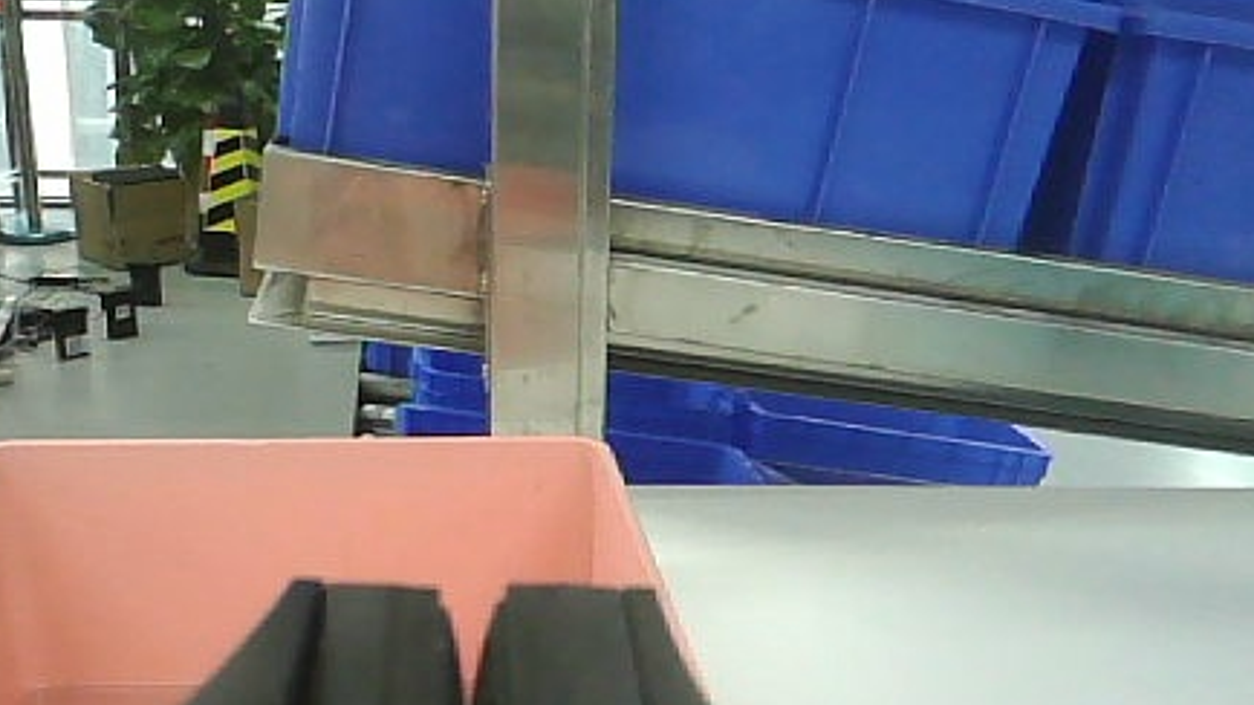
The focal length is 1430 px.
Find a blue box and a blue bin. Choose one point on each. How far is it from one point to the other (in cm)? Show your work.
Blue box: pixel (1249, 134), depth ≈ 82.8 cm
Blue bin: pixel (801, 85), depth ≈ 80.9 cm
Difference in the image plane ≈ 26.1 cm
Depth difference = 82.8 − 80.9 = 1.9 cm
Total distance = √(difference in the image plane² + depth difference²) = √(26.1² + 1.9²) = 26.2 cm
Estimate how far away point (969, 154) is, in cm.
82.5
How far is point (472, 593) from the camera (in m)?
0.547
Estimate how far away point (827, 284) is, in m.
0.813
